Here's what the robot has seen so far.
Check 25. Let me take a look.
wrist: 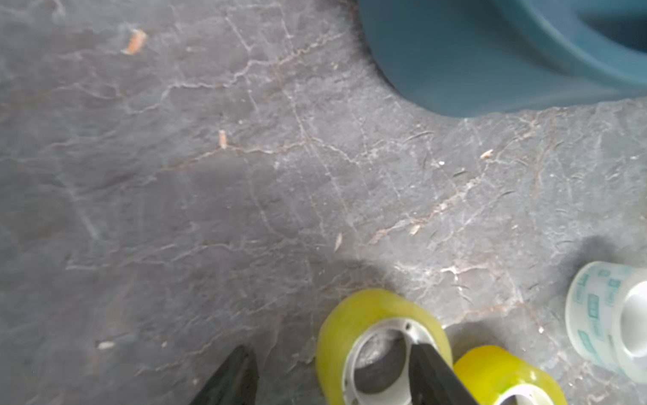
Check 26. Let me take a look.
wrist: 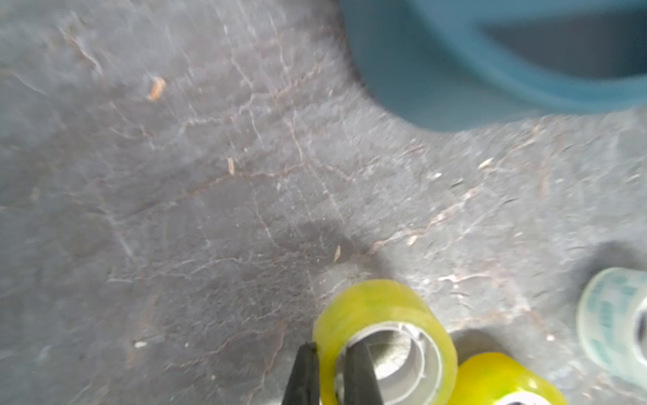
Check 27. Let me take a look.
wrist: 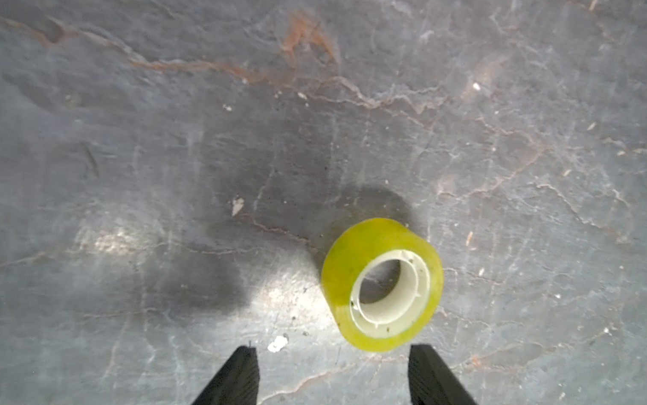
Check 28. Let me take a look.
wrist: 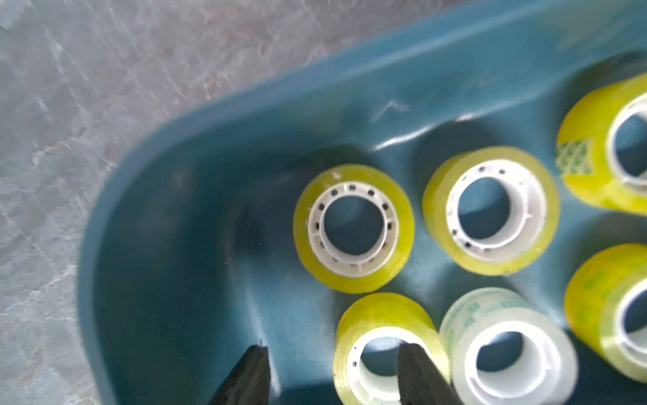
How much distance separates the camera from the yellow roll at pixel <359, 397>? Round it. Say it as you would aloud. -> Twelve centimetres.
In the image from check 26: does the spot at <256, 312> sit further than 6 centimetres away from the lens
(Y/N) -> Y.
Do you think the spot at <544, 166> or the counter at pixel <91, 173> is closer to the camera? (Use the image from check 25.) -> The counter at pixel <91, 173>.
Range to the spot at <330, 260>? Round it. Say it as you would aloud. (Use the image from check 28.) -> Twelve centimetres.
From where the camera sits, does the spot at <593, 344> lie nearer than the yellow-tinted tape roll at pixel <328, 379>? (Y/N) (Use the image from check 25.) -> N.
